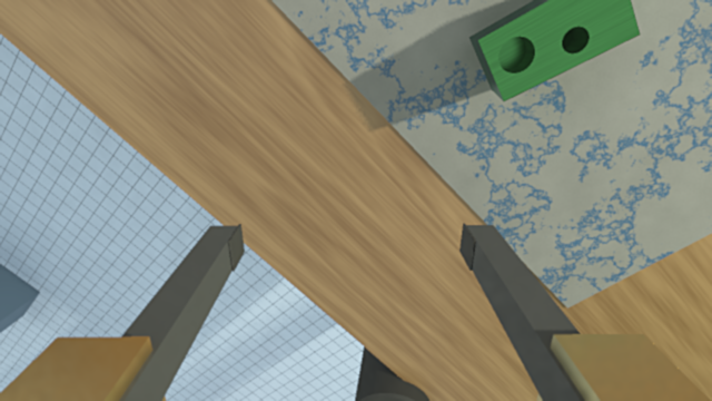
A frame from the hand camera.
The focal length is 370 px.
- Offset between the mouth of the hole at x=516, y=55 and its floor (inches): 0.8
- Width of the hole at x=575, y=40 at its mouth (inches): 0.6
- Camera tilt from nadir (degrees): 27
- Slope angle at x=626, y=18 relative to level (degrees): 0
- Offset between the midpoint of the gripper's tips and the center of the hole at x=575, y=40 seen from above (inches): 5.1
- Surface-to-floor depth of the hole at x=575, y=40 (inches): 1.0
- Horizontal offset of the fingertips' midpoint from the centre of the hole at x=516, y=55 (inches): 3.9
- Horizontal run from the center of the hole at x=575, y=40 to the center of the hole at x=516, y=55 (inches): 1.2
